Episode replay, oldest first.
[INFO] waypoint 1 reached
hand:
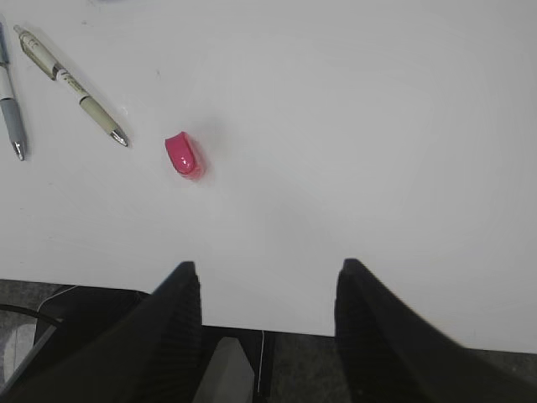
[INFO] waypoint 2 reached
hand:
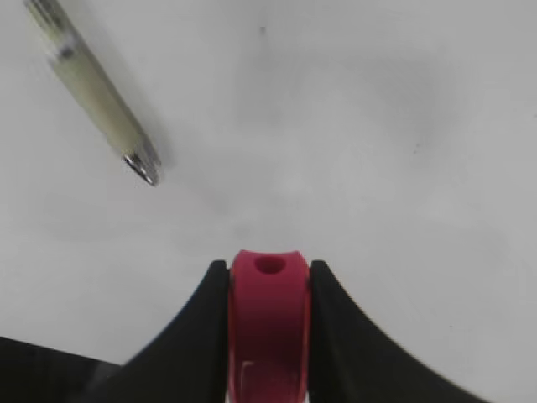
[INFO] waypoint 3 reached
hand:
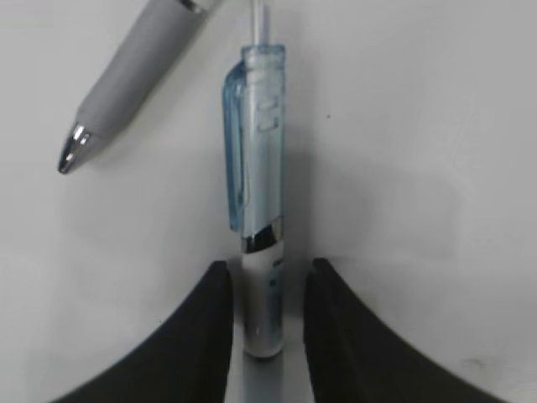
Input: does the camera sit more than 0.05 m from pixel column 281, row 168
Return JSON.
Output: {"value": true}
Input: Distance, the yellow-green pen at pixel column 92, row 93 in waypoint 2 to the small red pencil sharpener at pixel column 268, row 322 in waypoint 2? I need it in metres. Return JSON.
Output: {"value_m": 0.102}
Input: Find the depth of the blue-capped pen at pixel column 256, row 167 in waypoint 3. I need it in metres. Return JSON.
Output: {"value_m": 0.100}
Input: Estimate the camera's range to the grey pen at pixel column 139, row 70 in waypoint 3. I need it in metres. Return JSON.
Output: {"value_m": 0.100}
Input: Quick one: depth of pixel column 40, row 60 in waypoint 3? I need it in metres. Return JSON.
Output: {"value_m": 0.109}
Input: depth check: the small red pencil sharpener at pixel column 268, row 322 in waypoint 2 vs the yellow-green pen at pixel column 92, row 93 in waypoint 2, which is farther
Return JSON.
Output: {"value": "yellow-green pen"}
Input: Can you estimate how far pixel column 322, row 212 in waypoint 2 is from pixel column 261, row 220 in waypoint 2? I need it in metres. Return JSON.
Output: {"value_m": 0.028}
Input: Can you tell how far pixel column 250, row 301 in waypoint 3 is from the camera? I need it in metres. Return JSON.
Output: {"value_m": 0.112}
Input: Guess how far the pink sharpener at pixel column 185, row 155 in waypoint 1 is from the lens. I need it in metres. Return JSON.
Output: {"value_m": 0.329}
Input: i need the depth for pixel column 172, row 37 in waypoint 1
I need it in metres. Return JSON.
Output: {"value_m": 0.373}
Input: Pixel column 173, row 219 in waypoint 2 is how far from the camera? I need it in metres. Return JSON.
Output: {"value_m": 0.186}
